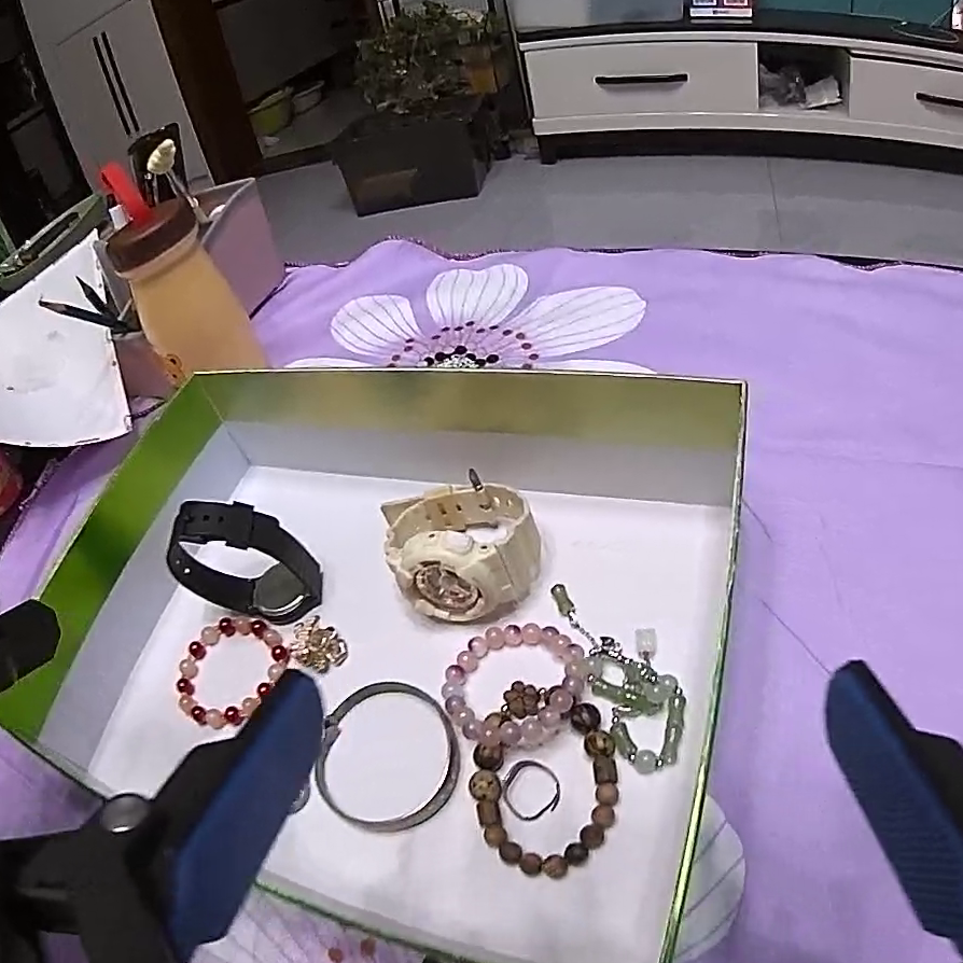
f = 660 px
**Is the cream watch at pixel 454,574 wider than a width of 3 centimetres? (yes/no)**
yes

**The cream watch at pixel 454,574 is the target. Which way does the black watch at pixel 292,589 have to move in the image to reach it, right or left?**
right

